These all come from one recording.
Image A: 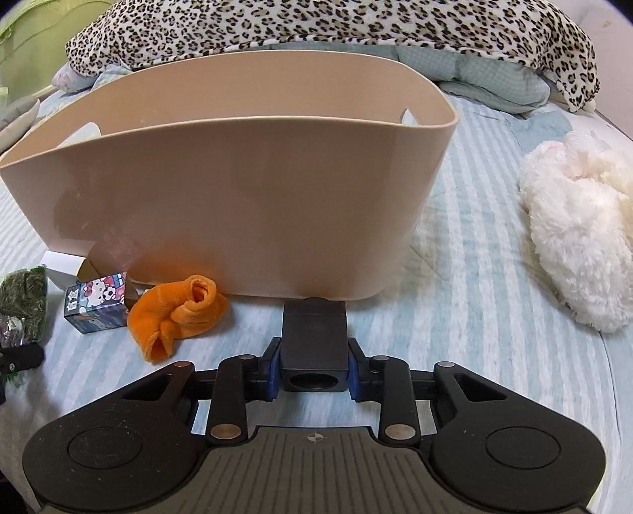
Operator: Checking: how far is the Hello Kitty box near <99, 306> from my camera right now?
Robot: Roughly 13.9 cm.
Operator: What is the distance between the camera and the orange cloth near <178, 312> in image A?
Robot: Roughly 14.1 cm.
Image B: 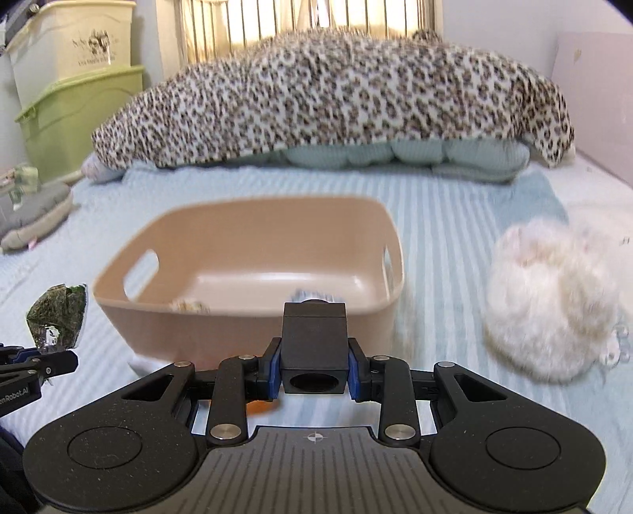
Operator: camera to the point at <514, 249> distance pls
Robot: Roughly 28.8 cm.
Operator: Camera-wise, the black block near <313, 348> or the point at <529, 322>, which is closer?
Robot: The black block near <313, 348>.
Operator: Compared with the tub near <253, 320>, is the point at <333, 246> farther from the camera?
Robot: Yes.
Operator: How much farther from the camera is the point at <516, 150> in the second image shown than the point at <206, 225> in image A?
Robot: 44.4 cm.
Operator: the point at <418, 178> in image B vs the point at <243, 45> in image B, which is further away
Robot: The point at <243, 45> in image B.
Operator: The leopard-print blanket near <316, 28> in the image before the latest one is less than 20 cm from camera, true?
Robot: No.
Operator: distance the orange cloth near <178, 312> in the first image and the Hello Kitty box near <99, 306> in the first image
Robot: Roughly 5.6 cm.
